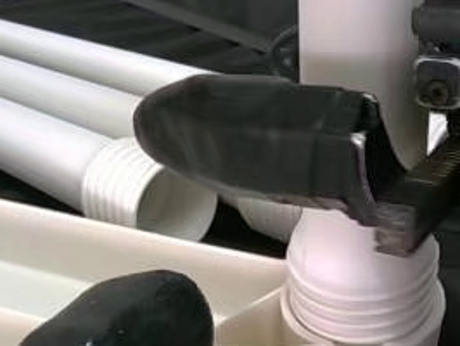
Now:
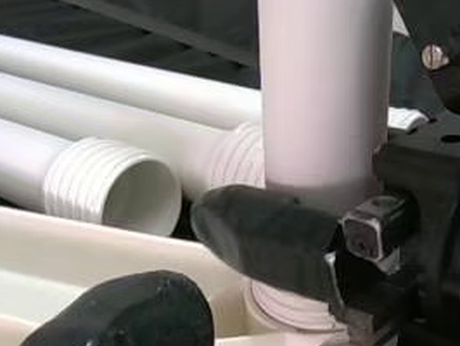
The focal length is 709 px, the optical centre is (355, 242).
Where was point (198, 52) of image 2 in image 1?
[244, 49]
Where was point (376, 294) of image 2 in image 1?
moved
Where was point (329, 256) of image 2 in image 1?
moved
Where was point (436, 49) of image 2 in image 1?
moved
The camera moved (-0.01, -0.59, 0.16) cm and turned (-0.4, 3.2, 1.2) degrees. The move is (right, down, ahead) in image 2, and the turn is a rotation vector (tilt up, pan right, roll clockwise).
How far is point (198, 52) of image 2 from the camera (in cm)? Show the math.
Match in image 1: (244, 49)
Lens distortion: small
With the camera's turn undone = (244, 49) rotated by (0.4, -3.2, -1.2) degrees = (199, 44)
Disparity in y = 44 − 52 = -8 px, too small to triangulate
Depth by eye ≈ 57.4 cm
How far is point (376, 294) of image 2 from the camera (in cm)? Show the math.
Match in image 1: it moved, so can't triangulate
Depth by eye ≈ 19.9 cm
